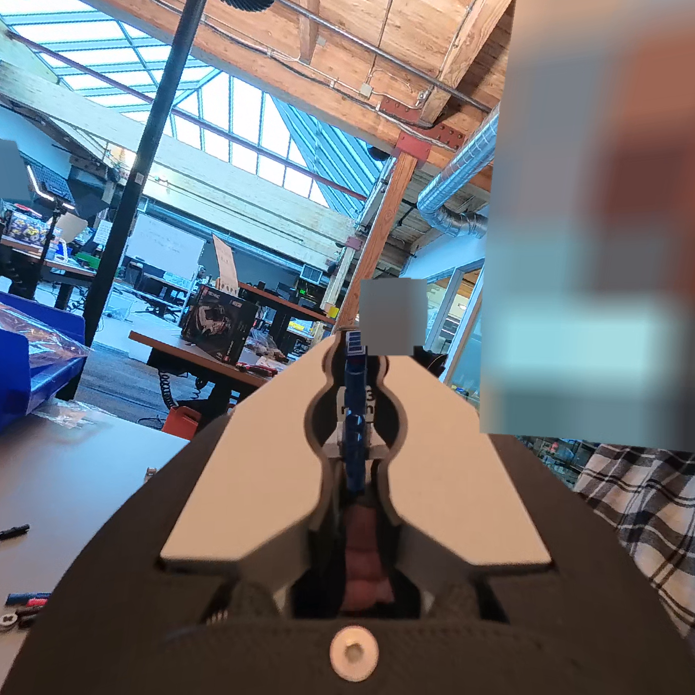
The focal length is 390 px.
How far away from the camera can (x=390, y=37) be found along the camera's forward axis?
359.3cm

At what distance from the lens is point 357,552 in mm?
216

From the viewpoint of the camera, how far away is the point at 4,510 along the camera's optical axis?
278 millimetres

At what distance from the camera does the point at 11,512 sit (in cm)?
27.9

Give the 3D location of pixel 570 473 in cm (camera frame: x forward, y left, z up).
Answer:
(329.9, -197.1, -114.6)

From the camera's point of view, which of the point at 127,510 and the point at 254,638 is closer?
the point at 254,638

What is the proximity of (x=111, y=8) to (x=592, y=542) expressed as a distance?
519.9cm

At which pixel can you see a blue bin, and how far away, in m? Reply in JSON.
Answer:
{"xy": [5, 369], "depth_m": 0.356}

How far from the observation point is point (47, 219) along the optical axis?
9.371ft

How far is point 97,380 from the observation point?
2882mm

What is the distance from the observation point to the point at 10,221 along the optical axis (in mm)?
2550

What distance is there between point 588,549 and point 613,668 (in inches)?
0.70

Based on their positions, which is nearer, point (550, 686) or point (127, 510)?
point (550, 686)

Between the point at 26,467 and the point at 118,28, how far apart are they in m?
6.909

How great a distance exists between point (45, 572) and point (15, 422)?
0.782ft

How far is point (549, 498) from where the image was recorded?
2.78 inches

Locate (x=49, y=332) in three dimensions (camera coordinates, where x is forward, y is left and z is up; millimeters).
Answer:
(470, 344, 11)
